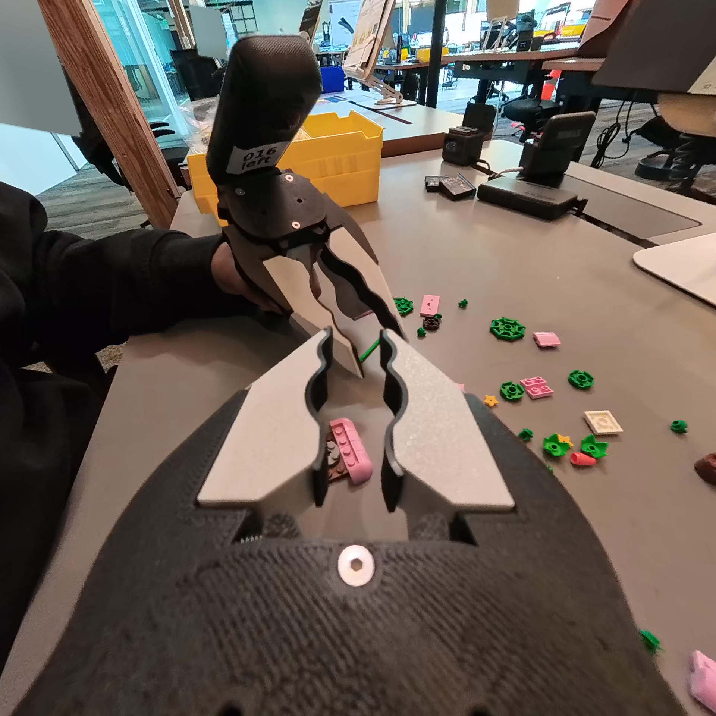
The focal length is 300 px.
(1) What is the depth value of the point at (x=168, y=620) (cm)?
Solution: I'd estimate 4.4 centimetres.
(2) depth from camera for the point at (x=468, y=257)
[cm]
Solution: I'd say 36.7 centimetres.
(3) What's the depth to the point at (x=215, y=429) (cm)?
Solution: 8.0 centimetres.
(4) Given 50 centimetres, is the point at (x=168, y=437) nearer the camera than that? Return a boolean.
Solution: true
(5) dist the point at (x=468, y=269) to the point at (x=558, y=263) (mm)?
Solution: The distance is about 102 millimetres.
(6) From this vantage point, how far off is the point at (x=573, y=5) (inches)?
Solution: 156.0 inches.
